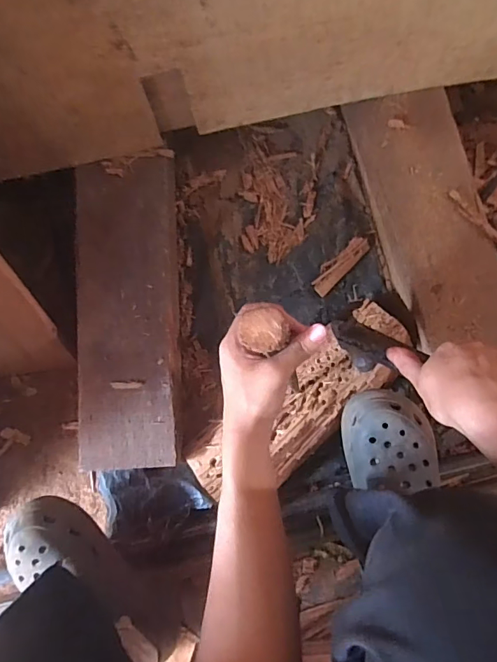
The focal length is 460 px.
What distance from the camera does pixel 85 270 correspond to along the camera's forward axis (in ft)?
1.849

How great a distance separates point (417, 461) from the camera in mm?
512

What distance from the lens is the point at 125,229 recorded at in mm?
571

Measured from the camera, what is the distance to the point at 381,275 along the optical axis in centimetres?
62.9

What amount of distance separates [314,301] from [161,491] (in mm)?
317

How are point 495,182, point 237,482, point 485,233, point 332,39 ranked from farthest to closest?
point 495,182
point 485,233
point 332,39
point 237,482

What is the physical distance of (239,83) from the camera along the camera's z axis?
20.21 inches

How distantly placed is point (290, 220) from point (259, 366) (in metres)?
0.312

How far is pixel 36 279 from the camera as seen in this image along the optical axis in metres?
0.652

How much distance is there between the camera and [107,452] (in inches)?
21.19

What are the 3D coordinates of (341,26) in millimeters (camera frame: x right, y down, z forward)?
(95, -311, 471)

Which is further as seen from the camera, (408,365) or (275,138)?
(275,138)

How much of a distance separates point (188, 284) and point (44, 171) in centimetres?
22.8

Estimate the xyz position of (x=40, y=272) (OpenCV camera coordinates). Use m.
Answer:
(-0.293, -0.082, 0.650)

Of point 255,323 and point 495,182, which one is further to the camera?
point 495,182

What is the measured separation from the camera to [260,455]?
0.373m

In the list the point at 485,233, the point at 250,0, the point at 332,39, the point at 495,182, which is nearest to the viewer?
the point at 250,0

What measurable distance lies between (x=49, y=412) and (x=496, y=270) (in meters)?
0.619

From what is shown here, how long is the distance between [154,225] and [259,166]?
0.183 m

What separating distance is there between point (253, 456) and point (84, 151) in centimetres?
42.7

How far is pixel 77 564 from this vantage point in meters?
0.509

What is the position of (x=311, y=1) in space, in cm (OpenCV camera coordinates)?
(5.9, -31.0, 43.4)

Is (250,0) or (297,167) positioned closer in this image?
(250,0)
